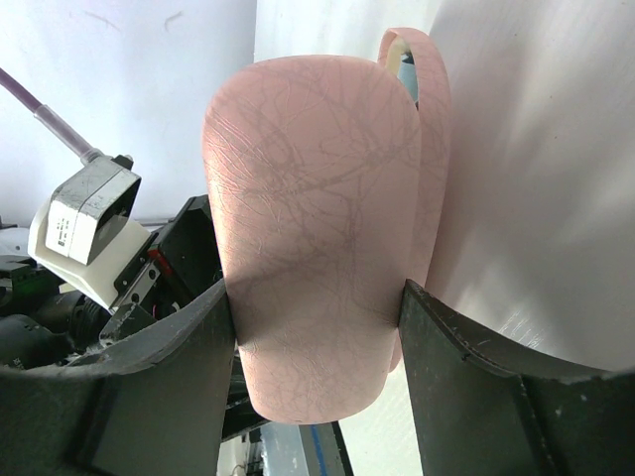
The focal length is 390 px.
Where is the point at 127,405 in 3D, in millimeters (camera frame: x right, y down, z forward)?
(-31, 26, 62)

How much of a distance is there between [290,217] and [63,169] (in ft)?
2.613

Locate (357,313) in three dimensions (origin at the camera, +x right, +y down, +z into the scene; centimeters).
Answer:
(1.2, 2.5, 13.3)

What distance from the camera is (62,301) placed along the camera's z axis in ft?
0.893

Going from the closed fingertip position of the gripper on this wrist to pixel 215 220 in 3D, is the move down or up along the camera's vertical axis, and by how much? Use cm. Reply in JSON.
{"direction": "up", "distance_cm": 2.3}

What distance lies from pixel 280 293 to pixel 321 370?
4.0 centimetres

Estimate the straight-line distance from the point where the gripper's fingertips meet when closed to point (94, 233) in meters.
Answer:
0.140

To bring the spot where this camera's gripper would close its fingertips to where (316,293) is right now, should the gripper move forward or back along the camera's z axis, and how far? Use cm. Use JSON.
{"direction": "back", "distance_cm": 2.1}

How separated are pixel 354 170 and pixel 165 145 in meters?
0.713

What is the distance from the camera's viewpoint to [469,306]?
156 millimetres

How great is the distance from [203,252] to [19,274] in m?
0.131

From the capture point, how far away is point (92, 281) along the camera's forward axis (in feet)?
0.729

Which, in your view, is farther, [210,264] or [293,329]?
[210,264]

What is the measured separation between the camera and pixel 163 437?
75 millimetres

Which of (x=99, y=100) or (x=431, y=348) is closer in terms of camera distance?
(x=431, y=348)

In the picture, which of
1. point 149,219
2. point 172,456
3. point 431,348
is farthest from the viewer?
point 149,219

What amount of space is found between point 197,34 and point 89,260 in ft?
1.698

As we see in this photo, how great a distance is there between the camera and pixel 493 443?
0.067 meters

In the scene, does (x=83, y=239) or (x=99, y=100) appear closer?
(x=83, y=239)

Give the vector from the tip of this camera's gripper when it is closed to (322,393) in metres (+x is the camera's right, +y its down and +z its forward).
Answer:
(0.002, 0.044, 0.003)

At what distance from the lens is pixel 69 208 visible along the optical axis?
0.202 metres

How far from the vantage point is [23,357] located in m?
0.231

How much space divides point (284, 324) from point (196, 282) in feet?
0.554

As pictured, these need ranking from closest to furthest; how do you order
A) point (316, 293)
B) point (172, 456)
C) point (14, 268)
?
point (172, 456)
point (316, 293)
point (14, 268)

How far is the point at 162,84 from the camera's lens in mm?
650

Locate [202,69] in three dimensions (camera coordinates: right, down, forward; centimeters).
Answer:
(-20.1, -28.8, 65.1)

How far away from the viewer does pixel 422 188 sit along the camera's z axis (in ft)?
0.419
